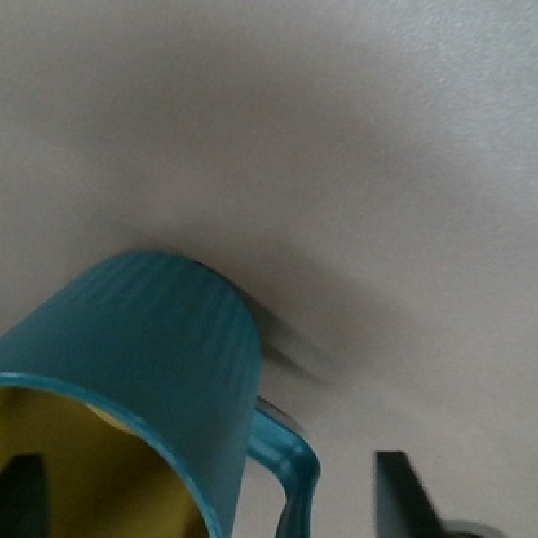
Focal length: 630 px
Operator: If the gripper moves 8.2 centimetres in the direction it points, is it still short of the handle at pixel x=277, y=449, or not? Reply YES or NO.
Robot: NO
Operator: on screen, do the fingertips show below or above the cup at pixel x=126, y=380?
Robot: below
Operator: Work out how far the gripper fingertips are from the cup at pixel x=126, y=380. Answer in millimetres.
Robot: 46 millimetres
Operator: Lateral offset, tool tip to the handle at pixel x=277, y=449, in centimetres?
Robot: right 2.0 centimetres
